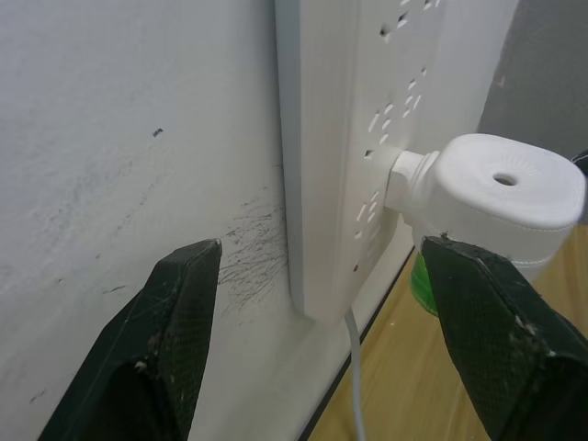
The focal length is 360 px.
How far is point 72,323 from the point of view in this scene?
93mm

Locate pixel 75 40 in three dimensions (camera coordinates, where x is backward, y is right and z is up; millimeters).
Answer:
(-72, -43, 35)

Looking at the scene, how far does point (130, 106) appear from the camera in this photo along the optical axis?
8.6 centimetres

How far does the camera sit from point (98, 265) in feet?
0.308

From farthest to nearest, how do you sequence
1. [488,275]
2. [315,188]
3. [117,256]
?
[315,188], [117,256], [488,275]

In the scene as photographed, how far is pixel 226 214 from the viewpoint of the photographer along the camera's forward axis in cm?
12.5

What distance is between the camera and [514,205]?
0.403 ft

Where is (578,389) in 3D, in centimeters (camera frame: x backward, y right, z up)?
(-5.6, 4.5, -2.7)

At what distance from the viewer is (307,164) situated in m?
0.128

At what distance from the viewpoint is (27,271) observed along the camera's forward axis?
8.0cm

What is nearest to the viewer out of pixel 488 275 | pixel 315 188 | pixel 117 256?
pixel 488 275

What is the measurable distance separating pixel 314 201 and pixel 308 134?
2.8 centimetres

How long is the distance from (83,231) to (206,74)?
0.051m

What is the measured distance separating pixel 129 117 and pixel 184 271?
0.132ft

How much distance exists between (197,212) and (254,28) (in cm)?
5.7

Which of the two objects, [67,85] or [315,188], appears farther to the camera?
[315,188]

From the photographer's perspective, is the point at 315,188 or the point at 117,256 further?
the point at 315,188

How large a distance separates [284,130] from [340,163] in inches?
0.88

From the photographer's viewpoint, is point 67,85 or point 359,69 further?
point 359,69

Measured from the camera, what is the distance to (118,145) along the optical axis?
0.285 feet

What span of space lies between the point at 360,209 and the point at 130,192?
90mm

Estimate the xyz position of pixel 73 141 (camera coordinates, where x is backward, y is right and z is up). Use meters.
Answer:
(-0.079, -0.047, 0.017)

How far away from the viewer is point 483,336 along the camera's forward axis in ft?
0.235
